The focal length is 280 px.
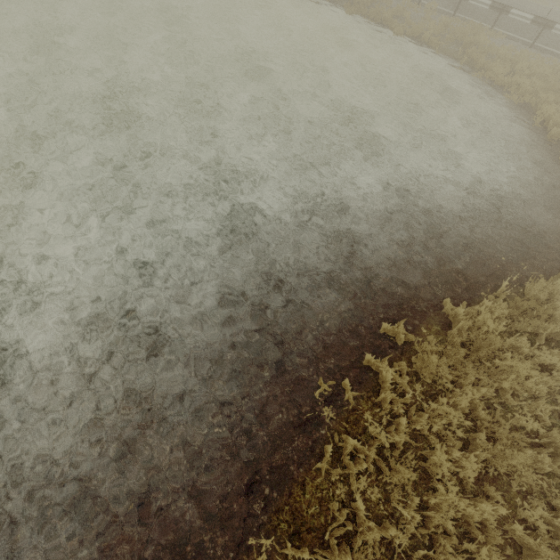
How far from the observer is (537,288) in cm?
584

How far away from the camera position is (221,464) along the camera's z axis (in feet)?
13.2

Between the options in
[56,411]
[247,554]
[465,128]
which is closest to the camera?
[247,554]

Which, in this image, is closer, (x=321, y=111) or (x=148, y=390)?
(x=148, y=390)

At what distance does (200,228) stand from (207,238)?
0.34 meters

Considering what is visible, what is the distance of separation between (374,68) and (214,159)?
889cm

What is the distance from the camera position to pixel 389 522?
3.84 metres

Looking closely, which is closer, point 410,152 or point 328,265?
point 328,265

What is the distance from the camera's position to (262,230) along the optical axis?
6.42m

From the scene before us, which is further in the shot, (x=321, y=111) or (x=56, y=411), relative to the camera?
(x=321, y=111)

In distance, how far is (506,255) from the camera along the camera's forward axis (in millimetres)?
6606

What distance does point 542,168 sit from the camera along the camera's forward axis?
8664mm

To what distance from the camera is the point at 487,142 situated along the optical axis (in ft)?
30.4

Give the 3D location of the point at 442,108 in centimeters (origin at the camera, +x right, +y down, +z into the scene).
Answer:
(589, -622, 1029)

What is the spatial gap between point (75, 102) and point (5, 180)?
3.58 metres

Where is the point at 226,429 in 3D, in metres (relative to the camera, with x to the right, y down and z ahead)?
(-0.80, 2.23, 4.25)

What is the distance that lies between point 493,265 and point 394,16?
576 inches

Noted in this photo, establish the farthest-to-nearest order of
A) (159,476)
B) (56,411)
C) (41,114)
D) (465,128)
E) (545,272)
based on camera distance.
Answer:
(465,128), (41,114), (545,272), (56,411), (159,476)

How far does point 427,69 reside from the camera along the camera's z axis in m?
11.9

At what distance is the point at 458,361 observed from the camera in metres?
4.89

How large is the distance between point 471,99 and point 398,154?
17.6ft

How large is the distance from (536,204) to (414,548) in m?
8.61

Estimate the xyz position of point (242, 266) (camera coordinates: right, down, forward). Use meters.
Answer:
(-0.77, -0.28, 5.85)
